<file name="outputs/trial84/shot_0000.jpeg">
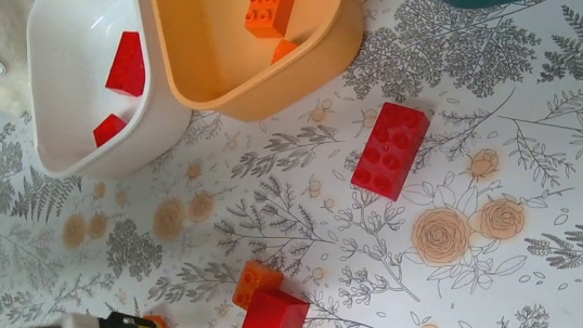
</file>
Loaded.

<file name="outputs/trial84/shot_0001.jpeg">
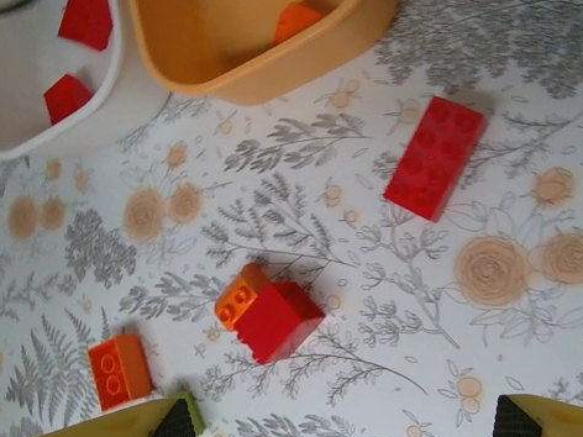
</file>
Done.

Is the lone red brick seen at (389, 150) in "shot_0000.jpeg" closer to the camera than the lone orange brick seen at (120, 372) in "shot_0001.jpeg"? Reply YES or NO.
YES
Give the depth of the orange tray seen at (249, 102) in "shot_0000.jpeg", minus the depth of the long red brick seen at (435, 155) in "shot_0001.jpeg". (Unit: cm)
5.8 cm
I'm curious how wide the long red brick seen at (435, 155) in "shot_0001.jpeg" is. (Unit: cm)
3.4 cm
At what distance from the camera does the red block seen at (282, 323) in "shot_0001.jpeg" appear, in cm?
28.1 cm
